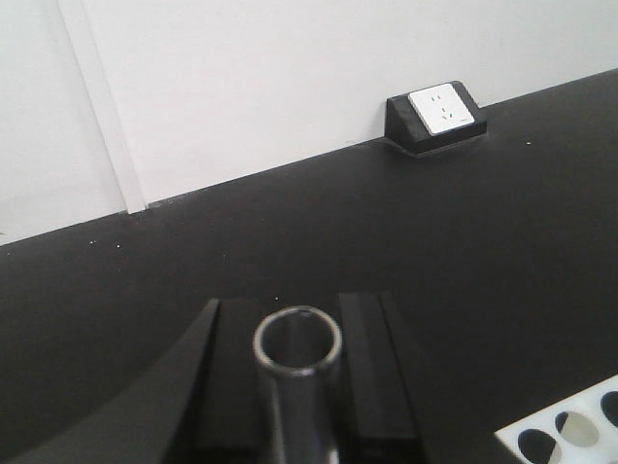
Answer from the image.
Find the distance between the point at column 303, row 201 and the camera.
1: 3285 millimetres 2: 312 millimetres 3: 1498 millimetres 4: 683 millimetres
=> 4
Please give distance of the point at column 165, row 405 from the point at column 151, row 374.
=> 11 millimetres
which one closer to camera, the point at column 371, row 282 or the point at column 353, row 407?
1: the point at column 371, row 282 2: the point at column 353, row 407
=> 2
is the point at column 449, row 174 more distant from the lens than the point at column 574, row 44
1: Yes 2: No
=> 2
